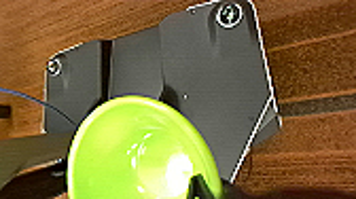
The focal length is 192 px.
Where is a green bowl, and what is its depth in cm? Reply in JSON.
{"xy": [140, 151], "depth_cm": 16.0}
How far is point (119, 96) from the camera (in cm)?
54.4
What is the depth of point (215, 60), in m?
0.428
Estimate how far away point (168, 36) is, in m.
0.481
